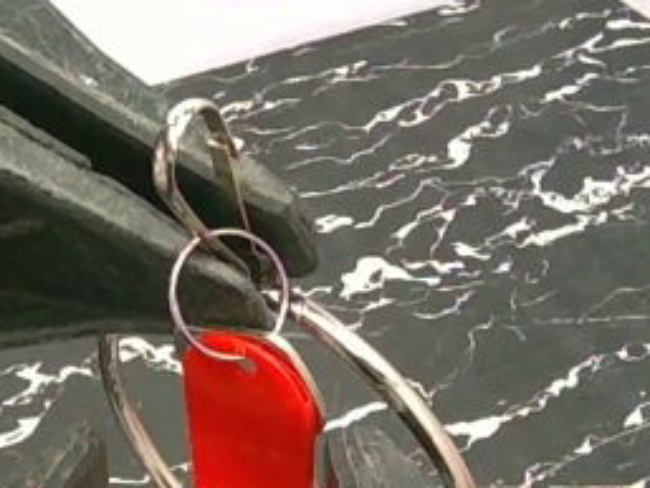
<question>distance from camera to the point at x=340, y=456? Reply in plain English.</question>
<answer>Relative to the camera, the point at x=340, y=456 sits at a depth of 12.9 centimetres.</answer>
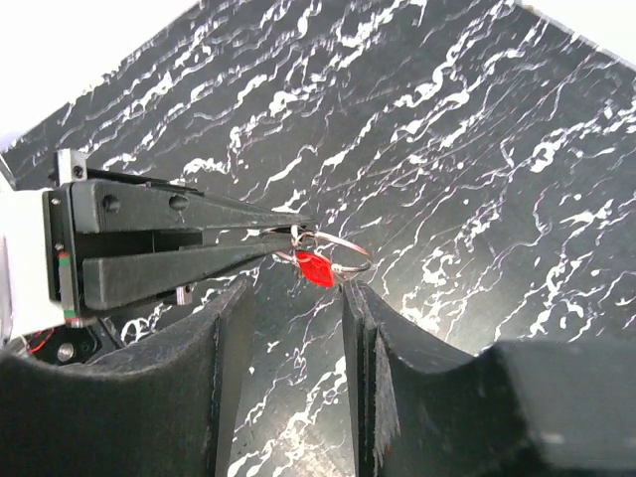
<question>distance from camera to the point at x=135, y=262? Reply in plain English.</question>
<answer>Relative to the camera, the point at x=135, y=262 sits at a depth of 17.7 centimetres.</answer>
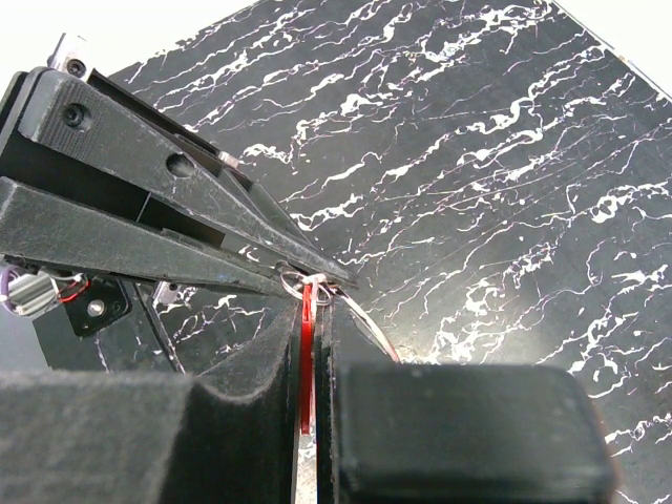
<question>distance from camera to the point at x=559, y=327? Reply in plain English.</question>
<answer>Relative to the camera, the point at x=559, y=327 sits at a depth of 44.7 centimetres.</answer>
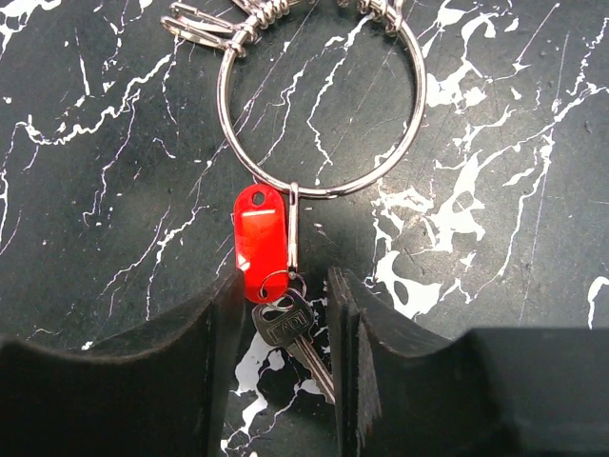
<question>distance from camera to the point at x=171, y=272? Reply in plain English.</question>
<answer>Relative to the camera, the point at x=171, y=272 sits at a depth of 16.4 centimetres.</answer>
